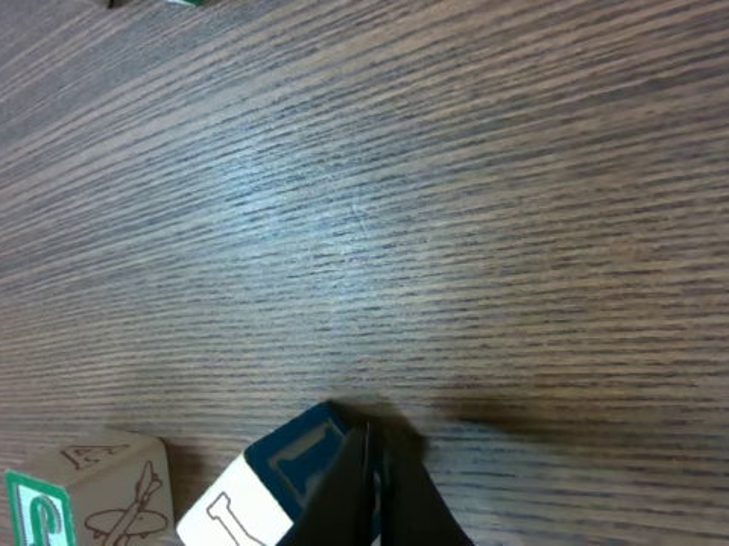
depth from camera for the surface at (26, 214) Roughly 0.170 m from the viewpoint.
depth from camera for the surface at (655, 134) Roughly 0.081 m from the viewpoint.
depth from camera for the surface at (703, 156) Roughly 0.078 m from the viewpoint.
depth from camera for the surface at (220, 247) Roughly 0.130 m from the viewpoint.
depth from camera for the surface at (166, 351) Roughly 0.145 m from the viewpoint.
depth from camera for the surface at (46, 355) Roughly 0.176 m from the viewpoint.
